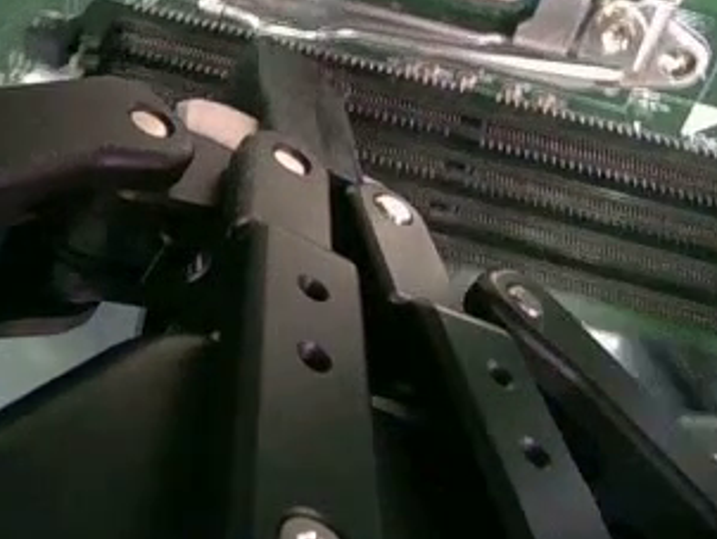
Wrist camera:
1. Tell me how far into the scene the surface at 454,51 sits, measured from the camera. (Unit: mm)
roughly 170 millimeters
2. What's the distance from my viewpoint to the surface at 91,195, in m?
roughly 0.108 meters
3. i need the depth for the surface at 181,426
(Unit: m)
roughly 0.082 meters
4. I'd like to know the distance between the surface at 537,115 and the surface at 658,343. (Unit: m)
roughly 0.062 meters
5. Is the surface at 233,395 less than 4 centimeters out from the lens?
nope
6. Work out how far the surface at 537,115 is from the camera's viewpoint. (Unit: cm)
roughly 17.7 centimeters
